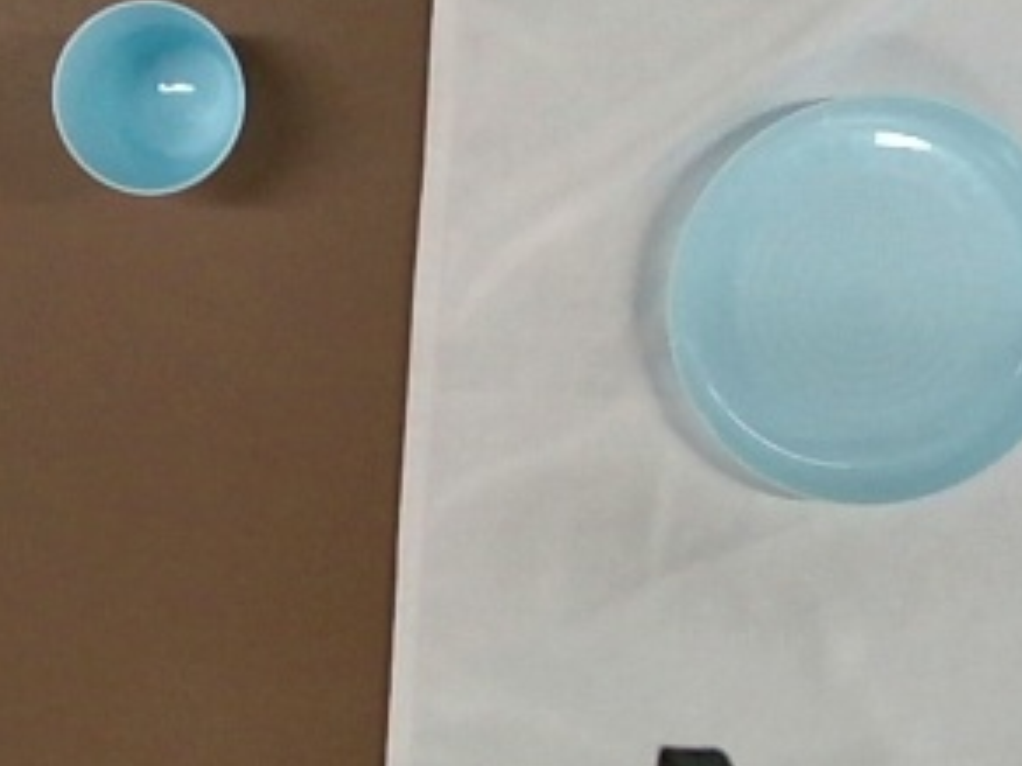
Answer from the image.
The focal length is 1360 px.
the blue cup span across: 8.6 centimetres
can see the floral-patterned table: no
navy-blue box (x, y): no navy-blue box visible
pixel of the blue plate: (876, 299)
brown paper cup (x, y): no brown paper cup in this image
